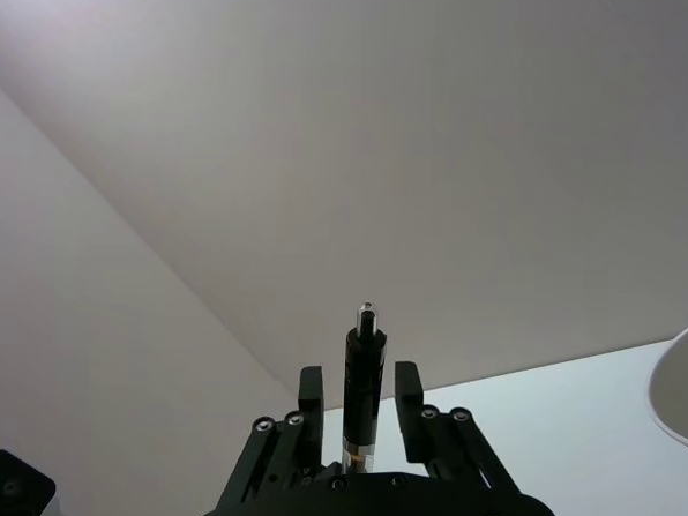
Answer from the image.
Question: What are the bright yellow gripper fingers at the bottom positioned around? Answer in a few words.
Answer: The fingers are black, around a pen.

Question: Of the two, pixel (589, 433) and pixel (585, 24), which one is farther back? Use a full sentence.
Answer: Measured from the camera, the farther of pixel (589, 433) and pixel (585, 24) is pixel (589, 433).

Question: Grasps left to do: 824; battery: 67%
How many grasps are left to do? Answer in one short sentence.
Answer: There are 824 grasps left to do.

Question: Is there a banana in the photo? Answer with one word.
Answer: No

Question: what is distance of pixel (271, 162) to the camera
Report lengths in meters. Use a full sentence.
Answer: Seen from the camera, pixel (271, 162) lies at a depth of 0.539 metres.

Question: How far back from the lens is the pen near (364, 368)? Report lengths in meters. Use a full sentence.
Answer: In this image, the depth of the pen near (364, 368) is roughly 0.146 metres.

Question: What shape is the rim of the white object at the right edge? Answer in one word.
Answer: Round

